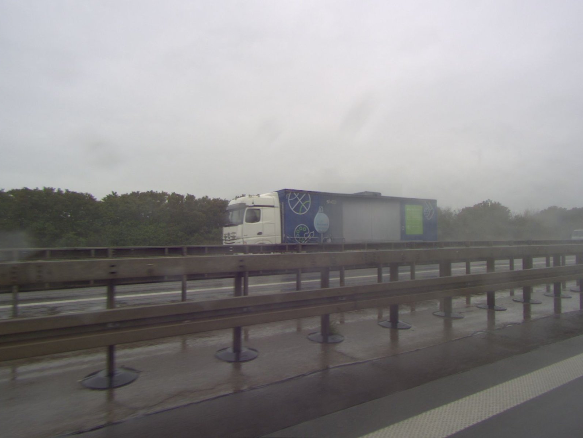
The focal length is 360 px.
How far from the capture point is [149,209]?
27.6 meters

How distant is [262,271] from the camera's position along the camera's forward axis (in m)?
4.11

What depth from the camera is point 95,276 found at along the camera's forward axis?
10.6 ft

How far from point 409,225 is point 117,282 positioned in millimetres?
24937

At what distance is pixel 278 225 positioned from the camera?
65.9 feet

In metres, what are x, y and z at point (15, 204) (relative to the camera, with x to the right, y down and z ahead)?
(-17.28, -0.85, 21.81)

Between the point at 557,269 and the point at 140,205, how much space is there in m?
24.9

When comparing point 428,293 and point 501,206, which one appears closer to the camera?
point 428,293

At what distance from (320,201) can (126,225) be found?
46.7ft

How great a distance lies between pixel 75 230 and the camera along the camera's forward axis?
23.8 meters

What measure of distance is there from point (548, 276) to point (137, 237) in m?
24.5

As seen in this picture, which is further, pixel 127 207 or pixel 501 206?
pixel 501 206

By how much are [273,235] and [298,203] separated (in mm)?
2535

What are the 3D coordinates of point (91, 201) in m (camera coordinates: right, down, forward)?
(-13.99, -1.16, 24.55)

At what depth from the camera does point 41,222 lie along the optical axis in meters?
22.3

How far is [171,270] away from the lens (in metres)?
3.57

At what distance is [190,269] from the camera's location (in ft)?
12.2

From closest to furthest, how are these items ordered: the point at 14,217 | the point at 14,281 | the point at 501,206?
the point at 14,281
the point at 14,217
the point at 501,206

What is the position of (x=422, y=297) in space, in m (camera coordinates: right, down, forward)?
(1.88, 1.08, 5.22)

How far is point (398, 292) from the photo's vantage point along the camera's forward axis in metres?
5.11

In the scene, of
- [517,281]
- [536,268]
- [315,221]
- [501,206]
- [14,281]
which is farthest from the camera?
[501,206]

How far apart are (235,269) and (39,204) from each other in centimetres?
2448

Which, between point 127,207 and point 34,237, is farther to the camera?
point 127,207
